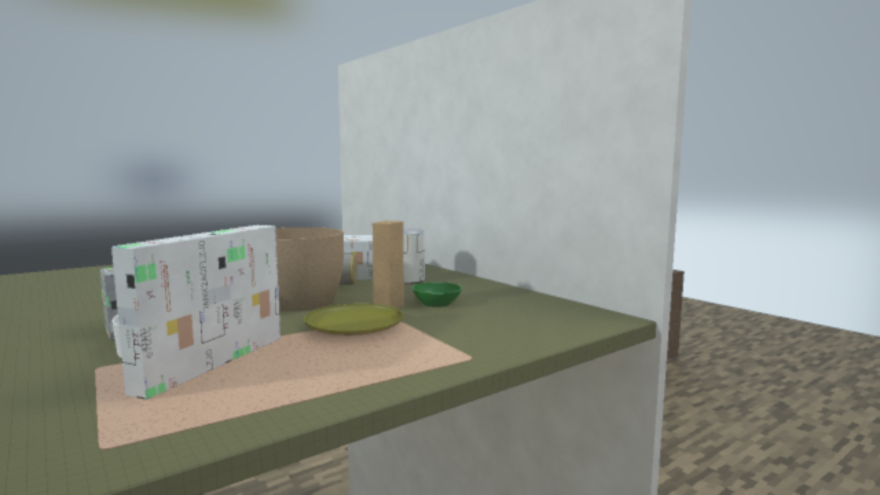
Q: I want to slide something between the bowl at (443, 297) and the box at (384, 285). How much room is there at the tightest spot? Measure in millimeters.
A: 15 mm
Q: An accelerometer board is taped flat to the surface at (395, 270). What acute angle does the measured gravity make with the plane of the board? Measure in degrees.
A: 0°
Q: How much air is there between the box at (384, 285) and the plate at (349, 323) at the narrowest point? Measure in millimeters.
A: 18 mm
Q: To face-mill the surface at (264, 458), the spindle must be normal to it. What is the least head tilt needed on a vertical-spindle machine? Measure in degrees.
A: 90°
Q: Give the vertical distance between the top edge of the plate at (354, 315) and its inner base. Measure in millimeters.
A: 11 mm
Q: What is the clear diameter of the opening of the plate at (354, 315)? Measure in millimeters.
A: 147 mm
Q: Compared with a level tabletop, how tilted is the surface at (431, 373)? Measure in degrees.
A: 2°
